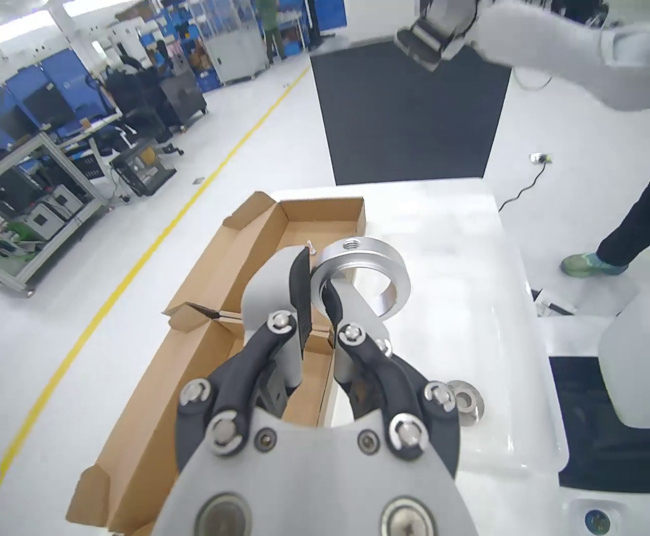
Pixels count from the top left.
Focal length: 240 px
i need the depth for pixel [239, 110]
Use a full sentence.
Seen from the camera, pixel [239, 110] lies at a depth of 3.57 m.
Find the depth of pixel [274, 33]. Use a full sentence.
Pixel [274, 33] has a depth from the camera of 4.42 m.
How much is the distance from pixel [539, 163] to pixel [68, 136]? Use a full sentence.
From pixel [539, 163] to pixel [68, 136] it is 3.96 m.
